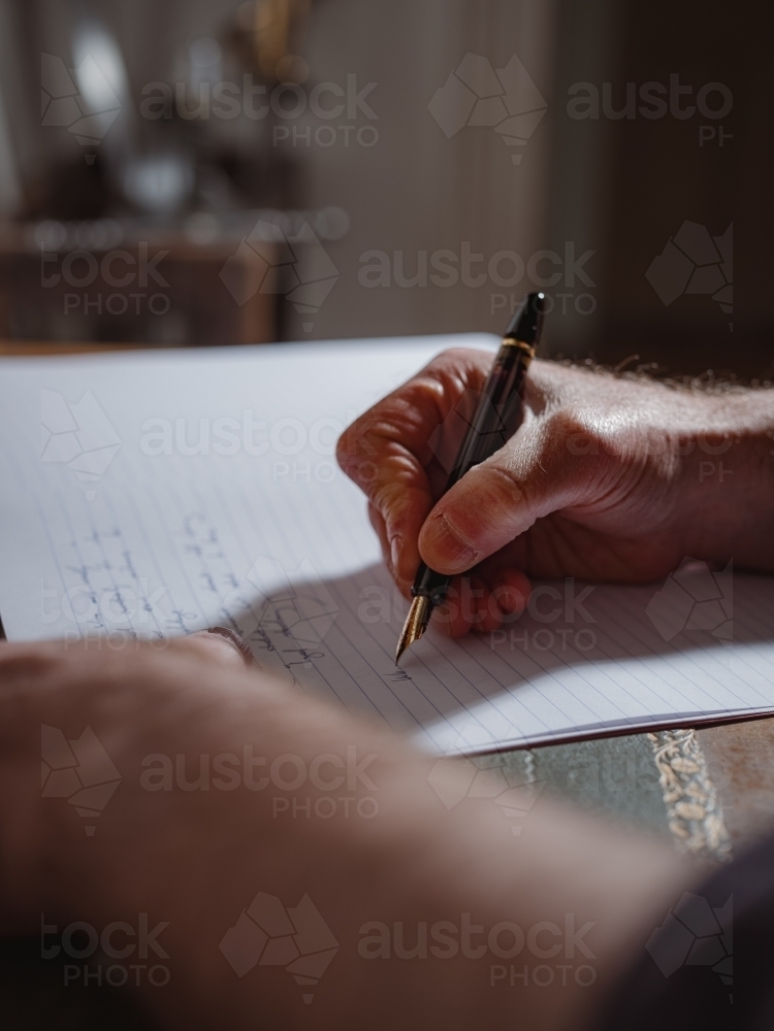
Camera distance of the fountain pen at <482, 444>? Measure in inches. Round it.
18in

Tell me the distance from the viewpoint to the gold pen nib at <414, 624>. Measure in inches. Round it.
16in

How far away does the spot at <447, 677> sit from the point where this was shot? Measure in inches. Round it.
16in

